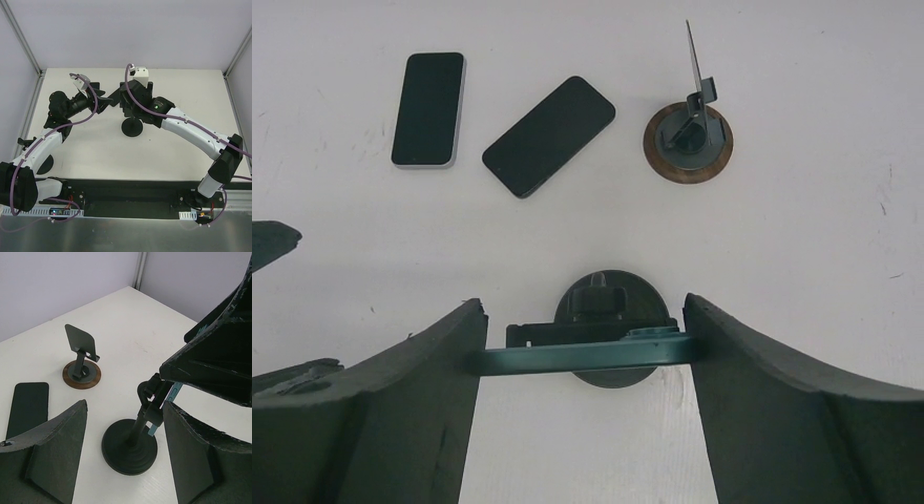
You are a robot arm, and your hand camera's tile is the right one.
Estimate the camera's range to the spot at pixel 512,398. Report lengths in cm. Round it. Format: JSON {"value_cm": 39}
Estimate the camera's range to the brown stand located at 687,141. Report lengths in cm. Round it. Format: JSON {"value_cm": 42}
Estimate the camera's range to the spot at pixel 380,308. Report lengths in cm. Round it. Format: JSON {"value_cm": 42}
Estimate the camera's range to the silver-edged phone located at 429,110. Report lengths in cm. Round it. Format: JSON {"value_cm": 46}
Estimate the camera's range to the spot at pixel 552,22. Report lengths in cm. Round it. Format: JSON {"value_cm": 48}
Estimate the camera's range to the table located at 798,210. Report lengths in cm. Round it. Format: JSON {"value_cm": 41}
